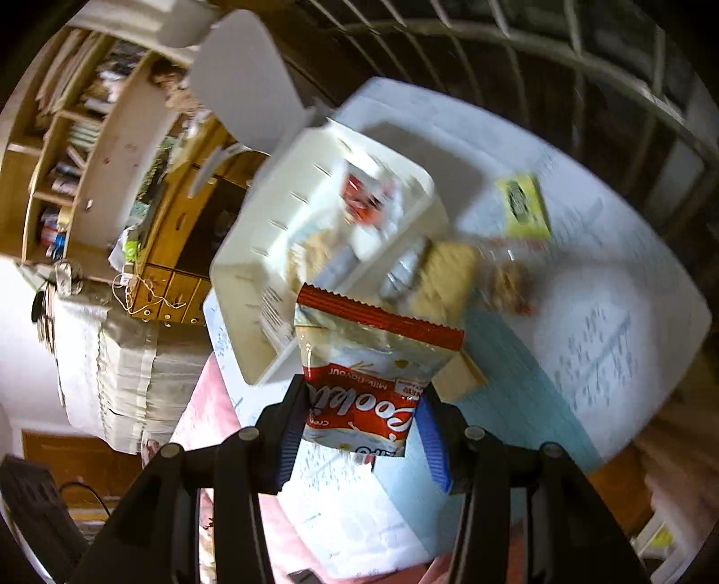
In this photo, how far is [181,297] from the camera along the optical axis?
3.951 ft

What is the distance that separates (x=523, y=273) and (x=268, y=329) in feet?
1.00

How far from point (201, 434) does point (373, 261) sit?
0.93m

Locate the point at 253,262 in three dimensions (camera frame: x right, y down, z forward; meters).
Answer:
(-0.195, -0.086, 0.468)

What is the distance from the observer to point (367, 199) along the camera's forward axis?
0.931 ft

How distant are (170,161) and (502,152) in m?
1.41

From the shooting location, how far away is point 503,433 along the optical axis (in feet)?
0.75

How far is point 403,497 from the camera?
27.2cm

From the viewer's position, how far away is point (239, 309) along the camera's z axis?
0.41 m

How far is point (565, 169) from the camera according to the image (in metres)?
0.22

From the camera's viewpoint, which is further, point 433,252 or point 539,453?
point 433,252

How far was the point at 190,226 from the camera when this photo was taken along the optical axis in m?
1.00

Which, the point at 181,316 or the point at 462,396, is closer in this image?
the point at 462,396

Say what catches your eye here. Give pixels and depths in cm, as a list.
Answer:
- brownish snack (510, 281): 22.0 cm

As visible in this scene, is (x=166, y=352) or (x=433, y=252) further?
(x=166, y=352)

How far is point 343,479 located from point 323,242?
1.050 feet

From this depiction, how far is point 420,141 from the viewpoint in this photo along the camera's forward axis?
1.081 feet

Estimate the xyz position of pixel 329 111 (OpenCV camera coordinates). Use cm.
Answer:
(-8.1, -50.8, 57.1)
